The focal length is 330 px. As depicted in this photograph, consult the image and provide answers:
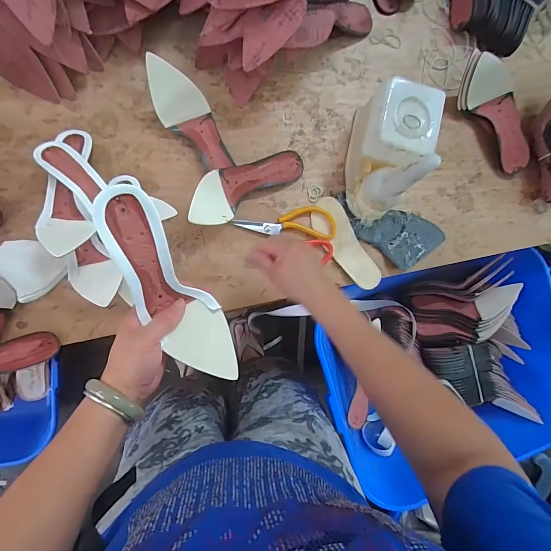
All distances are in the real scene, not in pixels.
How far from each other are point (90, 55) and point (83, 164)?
18.8cm

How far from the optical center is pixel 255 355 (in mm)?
1234

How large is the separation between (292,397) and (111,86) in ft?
2.235

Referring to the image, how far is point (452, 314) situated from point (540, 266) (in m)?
0.228

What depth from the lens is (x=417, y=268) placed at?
25.77 inches

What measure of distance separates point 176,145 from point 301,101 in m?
0.244

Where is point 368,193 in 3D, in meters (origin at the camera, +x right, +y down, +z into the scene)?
(0.159, -0.140, 0.571)

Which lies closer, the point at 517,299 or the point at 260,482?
the point at 260,482

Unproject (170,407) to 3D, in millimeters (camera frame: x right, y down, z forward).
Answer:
(-255, 321, 812)

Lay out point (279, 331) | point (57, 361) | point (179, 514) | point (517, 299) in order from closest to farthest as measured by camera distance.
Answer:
point (179, 514) → point (517, 299) → point (57, 361) → point (279, 331)

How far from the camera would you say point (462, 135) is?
658mm

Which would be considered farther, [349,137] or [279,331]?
[279,331]

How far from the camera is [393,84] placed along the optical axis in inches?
20.42

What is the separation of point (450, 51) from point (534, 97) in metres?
0.200

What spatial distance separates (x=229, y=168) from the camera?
56.8 cm

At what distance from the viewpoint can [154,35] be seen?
57.5 centimetres

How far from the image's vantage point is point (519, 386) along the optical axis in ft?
2.863

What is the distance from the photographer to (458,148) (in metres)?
0.661

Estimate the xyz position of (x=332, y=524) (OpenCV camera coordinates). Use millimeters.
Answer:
(40, 173, 232)

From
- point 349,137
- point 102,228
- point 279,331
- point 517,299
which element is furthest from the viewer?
point 279,331

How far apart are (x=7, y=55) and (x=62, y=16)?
106 millimetres

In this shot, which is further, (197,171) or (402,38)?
(402,38)

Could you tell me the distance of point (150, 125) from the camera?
572 millimetres
